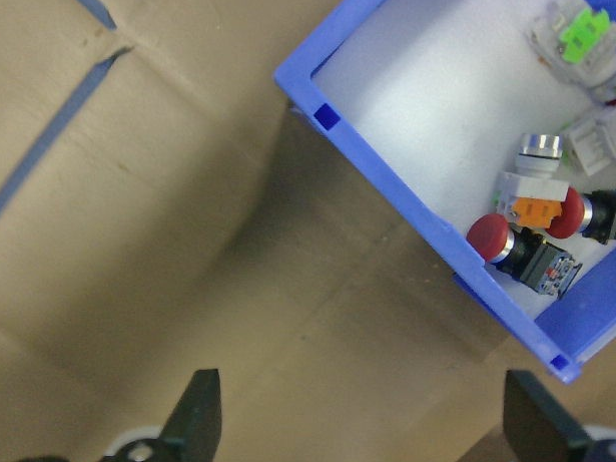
Checking the point at (x=361, y=341) against the point at (x=15, y=41), the farther from the camera turns out to be the point at (x=361, y=341).
The distance between the lens and the point at (x=249, y=350) is 39.9 centimetres.
The estimated depth of the point at (x=491, y=351) from the camera is 42.2 centimetres.
